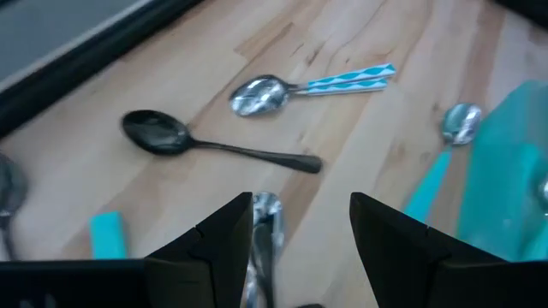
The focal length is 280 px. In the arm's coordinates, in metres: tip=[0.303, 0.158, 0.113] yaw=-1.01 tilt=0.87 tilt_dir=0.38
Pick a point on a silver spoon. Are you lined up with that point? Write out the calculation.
Silver spoon: at (266, 224)
Where the gripper would land if lowered straight down: (260, 253)
Offset right in the picture ≈ 0.003 m
Offset up in the picture ≈ 0.019 m
Picture right, in the arm's axes = (cos(yaw), sin(yaw)) = (cos(-1.01), sin(-1.01)) = (0.532, -0.847)
Picture up, in the arm's axes = (-sin(yaw), cos(yaw)) = (0.847, 0.532)
Move = offset right * picture right + offset up * picture up = 0.003 * (0.532, -0.847) + 0.019 * (0.847, 0.532) = (0.018, 0.008) m
Target = tip + move = (0.303, 0.158) + (0.018, 0.008) = (0.321, 0.166) m
Distance to move = sqrt(0.018^2 + 0.008^2) = 0.01970 m
Lined up (within 0.02 m)? 0.01970 < 0.02, so yes
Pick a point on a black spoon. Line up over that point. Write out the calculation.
Black spoon: at (172, 138)
Where the gripper would land if lowered straight down: (260, 253)
Offset right in the picture ≈ -0.076 m
Offset up in the picture ≈ 0.084 m
Picture right, in the arm's axes = (cos(yaw), sin(yaw)) = (cos(-1.01), sin(-1.01)) = (0.532, -0.847)
Picture up, in the arm's axes = (-sin(yaw), cos(yaw)) = (0.847, 0.532)
Move = offset right * picture right + offset up * picture up = -0.076 * (0.532, -0.847) + 0.084 * (0.847, 0.532) = (0.031, 0.109) m
Target = tip + move = (0.303, 0.158) + (0.031, 0.109) = (0.334, 0.267) m
Distance to move = sqrt(0.031^2 + 0.109^2) = 0.113 m
Lined up before moving (within 0.02 m)? 0.113 >= 0.02, so no
